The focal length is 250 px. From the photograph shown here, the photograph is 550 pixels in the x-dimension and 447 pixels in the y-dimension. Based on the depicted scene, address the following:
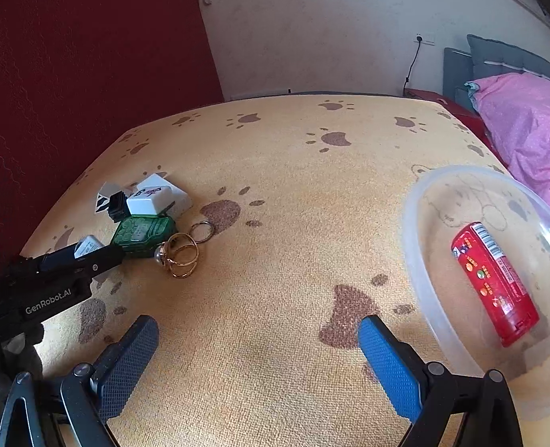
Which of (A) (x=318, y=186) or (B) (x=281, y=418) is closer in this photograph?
(B) (x=281, y=418)

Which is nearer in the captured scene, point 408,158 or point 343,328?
point 343,328

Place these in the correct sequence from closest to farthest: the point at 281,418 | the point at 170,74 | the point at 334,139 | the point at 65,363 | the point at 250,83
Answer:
the point at 281,418 < the point at 65,363 < the point at 334,139 < the point at 170,74 < the point at 250,83

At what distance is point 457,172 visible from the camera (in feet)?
0.58

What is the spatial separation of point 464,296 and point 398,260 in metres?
0.06

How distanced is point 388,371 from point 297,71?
1.66m

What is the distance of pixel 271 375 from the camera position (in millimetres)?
121

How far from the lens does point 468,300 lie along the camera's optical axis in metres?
0.13

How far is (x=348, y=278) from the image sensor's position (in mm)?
160

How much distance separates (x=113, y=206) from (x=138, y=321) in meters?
0.17

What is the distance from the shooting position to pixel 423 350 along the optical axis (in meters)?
0.12

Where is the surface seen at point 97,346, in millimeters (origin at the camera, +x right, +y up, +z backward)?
(-140, -94, -139)

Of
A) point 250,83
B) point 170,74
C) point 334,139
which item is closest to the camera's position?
point 334,139

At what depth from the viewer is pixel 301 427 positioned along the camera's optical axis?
0.316ft

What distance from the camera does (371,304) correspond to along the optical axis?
0.471 feet

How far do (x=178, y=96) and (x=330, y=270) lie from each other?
3.376 ft

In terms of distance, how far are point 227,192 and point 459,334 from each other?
0.24 metres

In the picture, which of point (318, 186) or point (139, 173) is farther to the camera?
point (139, 173)

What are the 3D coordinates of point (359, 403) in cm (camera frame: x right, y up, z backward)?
(4.8, -9.5, -10.1)

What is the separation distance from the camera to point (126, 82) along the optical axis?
1.844ft

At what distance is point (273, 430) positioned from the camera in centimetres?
9.7

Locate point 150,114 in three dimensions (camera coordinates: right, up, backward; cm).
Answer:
(-41.1, 38.2, -70.3)

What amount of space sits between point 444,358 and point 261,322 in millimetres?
122
